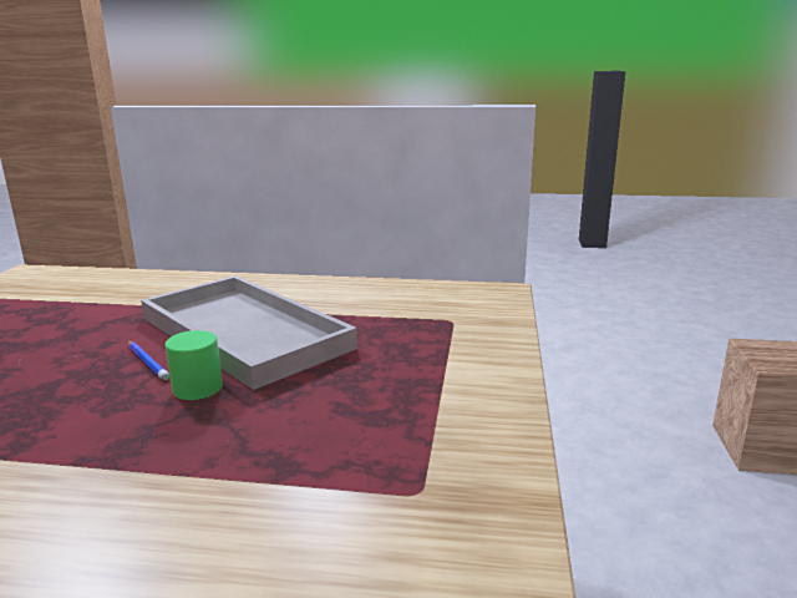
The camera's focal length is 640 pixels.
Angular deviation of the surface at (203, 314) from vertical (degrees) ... 90°
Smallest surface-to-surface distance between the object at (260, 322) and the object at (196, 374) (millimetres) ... 13 mm
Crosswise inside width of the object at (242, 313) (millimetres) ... 108 mm
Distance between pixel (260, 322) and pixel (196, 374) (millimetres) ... 160 mm
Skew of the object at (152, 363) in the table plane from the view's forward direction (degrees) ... 39°
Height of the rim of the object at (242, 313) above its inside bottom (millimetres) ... 17 mm
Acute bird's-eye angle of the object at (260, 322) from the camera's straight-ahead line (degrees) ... 43°
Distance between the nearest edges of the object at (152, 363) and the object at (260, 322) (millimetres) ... 38 mm
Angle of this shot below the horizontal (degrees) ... 21°
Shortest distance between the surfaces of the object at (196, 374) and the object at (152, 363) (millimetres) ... 13 mm
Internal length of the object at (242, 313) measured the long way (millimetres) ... 220 mm
